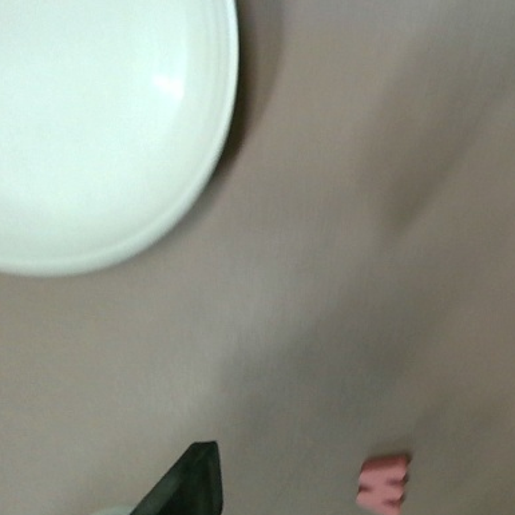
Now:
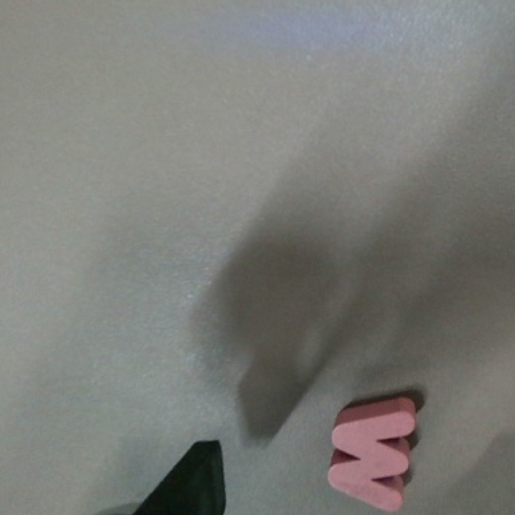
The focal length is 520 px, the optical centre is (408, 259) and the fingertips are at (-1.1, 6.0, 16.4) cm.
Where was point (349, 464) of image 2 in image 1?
[368, 494]
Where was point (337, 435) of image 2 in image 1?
[362, 477]
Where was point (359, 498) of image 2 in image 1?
[373, 513]
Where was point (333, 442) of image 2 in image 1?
[359, 481]
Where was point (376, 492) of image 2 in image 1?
[384, 510]
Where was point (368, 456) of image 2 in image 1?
[380, 489]
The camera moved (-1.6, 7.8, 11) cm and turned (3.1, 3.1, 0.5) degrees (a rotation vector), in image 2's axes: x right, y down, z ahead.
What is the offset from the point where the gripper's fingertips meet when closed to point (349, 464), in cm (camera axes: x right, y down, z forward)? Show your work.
In image 1: (368, 494)
Lens distortion: small
With the camera's turn undone = (368, 494) rotated by (-3.1, -3.1, -0.5) degrees = (340, 531)
Shift in y = 531 - 464 = 67 px
Pixels from centre = 531 - 259 = 272 px
Depth = (focal length * move down - pixels from centre * move ahead) / shift = (520 * 7.8 - 272 * 11) / 67 = (4056 - 2992) / 67 = 1064 / 67 = 15.9 cm
Right of the camera = (x - centre x) * depth / focal length = (349 - 408) * 15.9 / 520 = -1.8 cm
Down from the camera = (y - centre y) * depth / focal length = (464 - 259) * 15.9 / 520 = 6.3 cm
From the fingertips = (right, down, depth) - fingertips = (-1.8, 6.3, 15.9) - (-1.1, 6.0, 16.4) = (-0.7, 0.3, -0.5) cm
If I closed now, would that point be between the fingertips? yes
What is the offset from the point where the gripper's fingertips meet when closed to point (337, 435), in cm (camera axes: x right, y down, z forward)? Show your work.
In image 1: (362, 477)
Lens distortion: small
With the camera's turn undone = (362, 477) rotated by (-3.1, -3.1, -0.5) degrees = (334, 513)
Shift in y = 513 - 435 = 78 px
Pixels from centre = 513 - 259 = 254 px
Depth = (focal length * move down - pixels from centre * move ahead) / shift = (520 * 7.8 - 254 * 11) / 78 = (4056 - 2794) / 78 = 1262 / 78 = 16.2 cm
Right of the camera = (x - centre x) * depth / focal length = (337 - 408) * 16.2 / 520 = -2.2 cm
Down from the camera = (y - centre y) * depth / focal length = (435 - 259) * 16.2 / 520 = 5.5 cm
From the fingertips = (right, down, depth) - fingertips = (-2.2, 5.5, 16.2) - (-1.1, 6.0, 16.4) = (-1.1, -0.5, -0.2) cm
If I closed now, would that point be between the fingertips? yes
